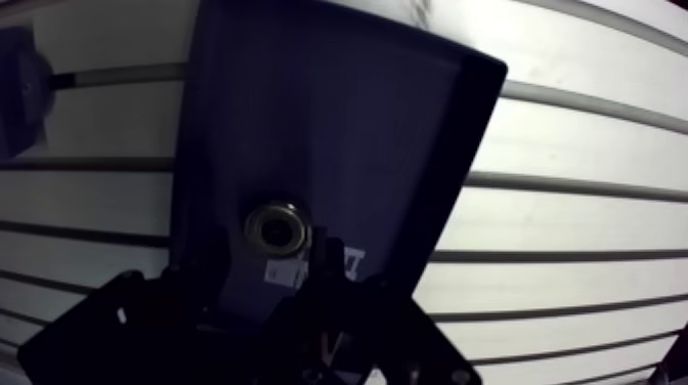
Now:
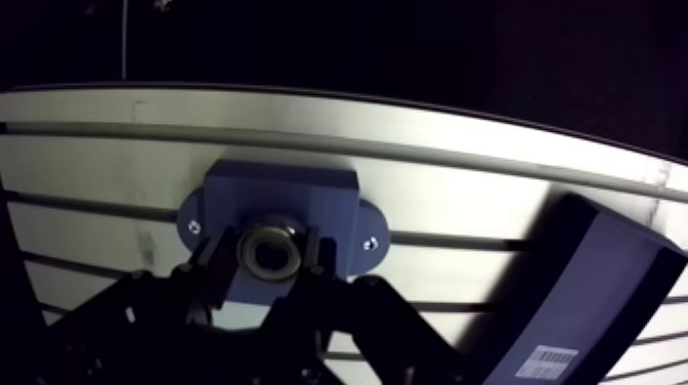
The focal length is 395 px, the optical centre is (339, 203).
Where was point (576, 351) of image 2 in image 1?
[364, 253]
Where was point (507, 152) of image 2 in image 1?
out of view
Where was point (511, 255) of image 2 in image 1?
[175, 85]
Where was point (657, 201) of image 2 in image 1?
out of view
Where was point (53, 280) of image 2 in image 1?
out of view
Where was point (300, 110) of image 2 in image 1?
out of view
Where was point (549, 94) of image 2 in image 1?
out of view
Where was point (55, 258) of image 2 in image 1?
out of view
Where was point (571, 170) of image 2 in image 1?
out of view
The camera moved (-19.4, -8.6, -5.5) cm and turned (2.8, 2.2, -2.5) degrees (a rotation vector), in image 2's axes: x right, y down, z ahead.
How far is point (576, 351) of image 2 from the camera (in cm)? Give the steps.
Match in image 1: (364, 253)
Lens distortion: too large to triangulate
Estimated depth ≈ 26.6 cm
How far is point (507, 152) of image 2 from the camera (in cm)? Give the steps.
Match in image 1: out of view, so can't triangulate
Estimated depth ≈ 20.2 cm
